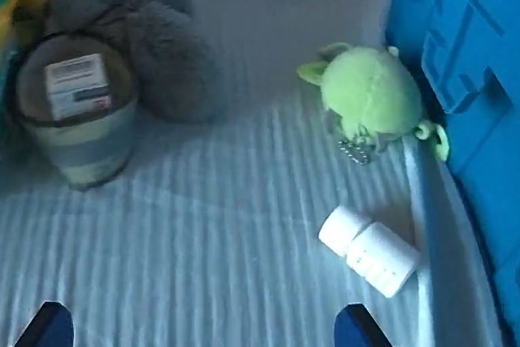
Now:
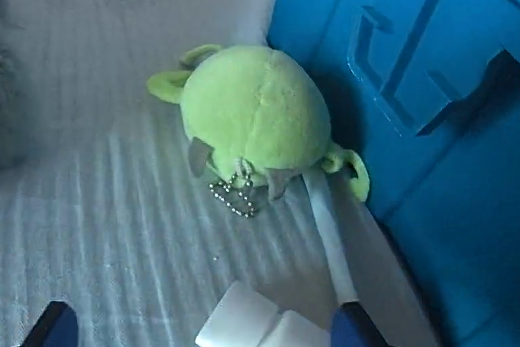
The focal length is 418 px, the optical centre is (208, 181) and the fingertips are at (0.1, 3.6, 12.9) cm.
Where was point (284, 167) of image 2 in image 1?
[386, 132]
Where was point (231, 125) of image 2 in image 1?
[352, 102]
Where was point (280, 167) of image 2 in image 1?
[383, 131]
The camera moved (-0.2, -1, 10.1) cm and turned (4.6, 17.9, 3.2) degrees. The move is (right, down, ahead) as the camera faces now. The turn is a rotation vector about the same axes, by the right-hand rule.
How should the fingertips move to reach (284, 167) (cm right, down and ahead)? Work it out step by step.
Same point in image 1: (386, 132)
Lens distortion: too large to triangulate
Depth by eye ≈ 18.1 cm
Right of the camera = (x − centre x) × depth ÷ focal length = (284 − 208) × 18.1 ÷ 418 = 3.3 cm
Down from the camera = (y − centre y) × depth ÷ focal length = (167 − 181) × 18.1 ÷ 418 = -0.6 cm
Offset = (right, down, depth) − fingertips = (3.3, -0.6, 18.1) − (0.1, 3.6, 12.9) = (3.2, -4.2, 5.2) cm
Would the fingertips close on that exact spot? no
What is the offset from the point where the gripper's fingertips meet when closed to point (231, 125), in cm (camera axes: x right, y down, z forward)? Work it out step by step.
Same point in image 1: (352, 102)
Lens distortion: too large to triangulate
Depth by eye ≈ 17.8 cm
Right of the camera = (x − centre x) × depth ÷ focal length = (231 − 208) × 17.8 ÷ 418 = 1.0 cm
Down from the camera = (y − centre y) × depth ÷ focal length = (125 − 181) × 17.8 ÷ 418 = -2.4 cm
Offset = (right, down, depth) − fingertips = (1.0, -2.4, 17.8) − (0.1, 3.6, 12.9) = (0.9, -6.0, 4.9) cm
Would the fingertips close on that exact spot? no
